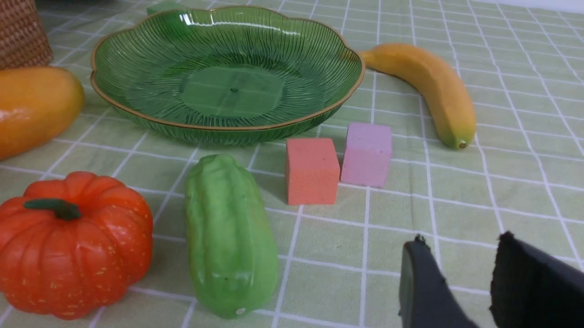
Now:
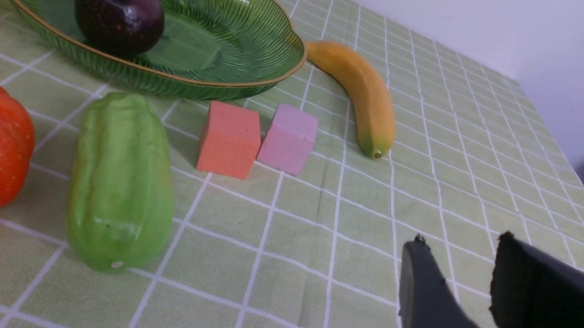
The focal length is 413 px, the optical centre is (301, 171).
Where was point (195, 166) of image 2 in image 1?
[287, 203]
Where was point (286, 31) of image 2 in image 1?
[341, 48]
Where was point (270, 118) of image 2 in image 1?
[344, 138]
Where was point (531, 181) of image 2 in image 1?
out of view
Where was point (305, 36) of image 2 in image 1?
[361, 45]
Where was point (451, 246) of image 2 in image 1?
[566, 222]
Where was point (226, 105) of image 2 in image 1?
[301, 140]
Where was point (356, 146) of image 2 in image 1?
[437, 141]
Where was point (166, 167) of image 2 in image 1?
[261, 213]
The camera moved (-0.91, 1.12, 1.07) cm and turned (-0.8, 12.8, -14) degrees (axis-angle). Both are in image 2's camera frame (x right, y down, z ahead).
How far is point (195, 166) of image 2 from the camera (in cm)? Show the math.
Match in image 1: (287, 203)
Lens distortion: small
With the camera's turn undone = (287, 203) rotated by (0.8, -12.8, 14) degrees = (186, 182)
Shift in y = 182 - 166 = 16 px
Pixels from centre = 182 - 171 = 11 px
Depth = (focal length × move down - pixels from centre × move ahead) / shift = (413 × 1.12 - 11 × 1.07) / 16 = (462.56 - 11.77) / 16 = 450.79 / 16 = 28.2 cm
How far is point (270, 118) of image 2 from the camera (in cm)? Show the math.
Match in image 1: (344, 138)
Lens distortion: small
With the camera's turn undone = (344, 138) rotated by (0.8, -12.8, 14) degrees = (260, 132)
Shift in y = 132 - 118 = 14 px
Pixels from centre = 132 - 171 = -39 px
Depth = (focal length × move down - pixels from centre × move ahead) / shift = (413 × 1.12 - (-39) × 1.07) / 14 = (462.56 - (-41.73)) / 14 = 504.29 / 14 = 36.0 cm
